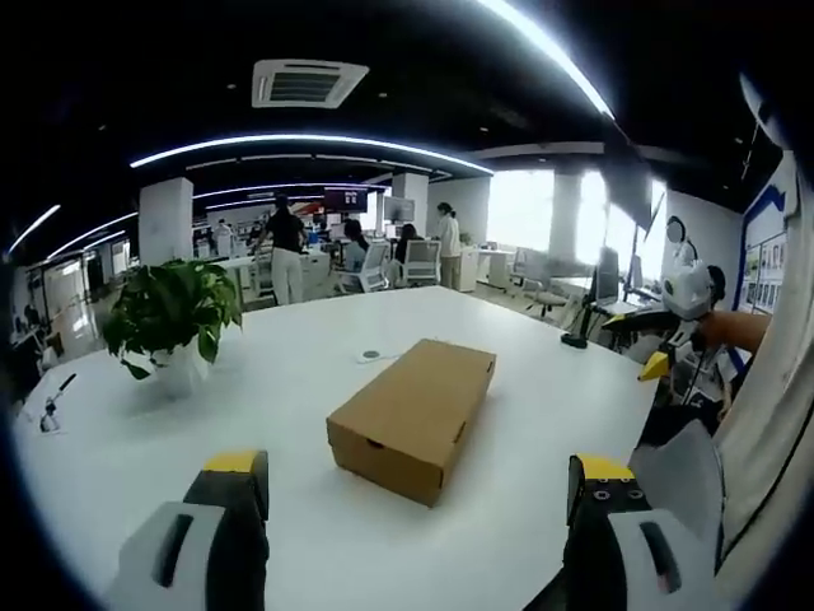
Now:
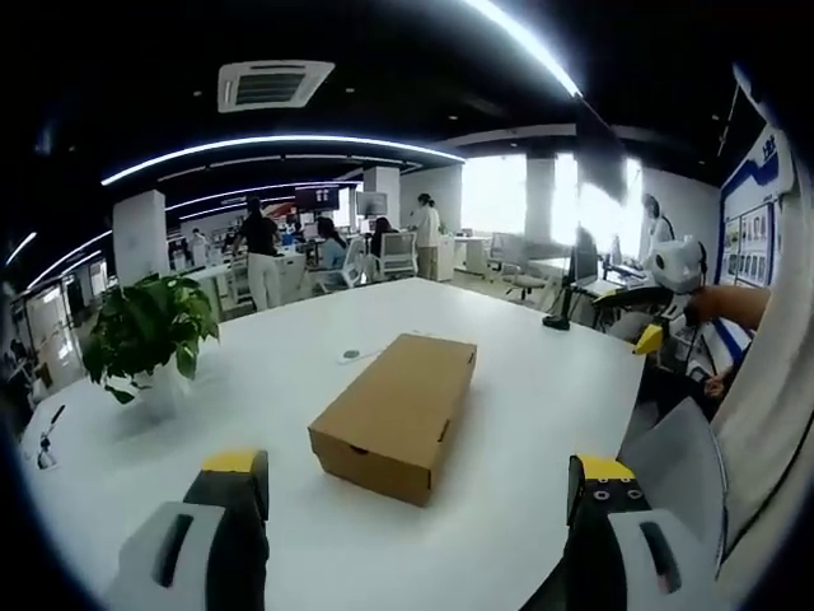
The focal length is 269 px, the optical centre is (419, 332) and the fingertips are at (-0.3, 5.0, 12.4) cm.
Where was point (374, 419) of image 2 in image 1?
[392, 416]
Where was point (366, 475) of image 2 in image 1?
[379, 471]
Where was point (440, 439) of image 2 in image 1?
[455, 440]
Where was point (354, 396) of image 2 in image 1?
[373, 393]
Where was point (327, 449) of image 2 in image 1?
[343, 442]
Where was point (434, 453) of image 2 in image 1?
[448, 453]
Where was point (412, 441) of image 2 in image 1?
[428, 439]
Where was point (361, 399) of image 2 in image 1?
[381, 396]
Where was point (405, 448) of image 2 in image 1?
[420, 445]
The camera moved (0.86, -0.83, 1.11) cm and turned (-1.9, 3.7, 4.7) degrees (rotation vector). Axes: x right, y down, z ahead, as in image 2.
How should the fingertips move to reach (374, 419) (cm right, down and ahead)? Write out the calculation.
Same point in image 1: (392, 416)
Lens distortion: small
Corrected for the turn = (392, 416) rotated by (1.9, -3.7, -4.7) degrees = (381, 410)
Disparity in y = 410 - 419 = -9 px, too small to triangulate
Estimated depth ≈ 31.3 cm
Right of the camera ≈ -5.5 cm
Down from the camera ≈ 10.6 cm
From the fingertips = (right, down, depth) - fingertips = (-5.5, 10.6, 31.3) - (-0.3, 5.0, 12.4) = (-5.2, 5.6, 18.9) cm
Would the fingertips close on that exact spot? no
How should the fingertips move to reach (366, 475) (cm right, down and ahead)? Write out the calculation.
Same point in image 1: (379, 471)
Lens distortion: too large to triangulate
Estimated depth ≈ 29.1 cm
Right of the camera ≈ -6.4 cm
Down from the camera ≈ 17.5 cm
From the fingertips = (right, down, depth) - fingertips = (-6.4, 17.5, 29.1) - (-0.3, 5.0, 12.4) = (-6.1, 12.5, 16.7) cm
Would the fingertips close on that exact spot? no
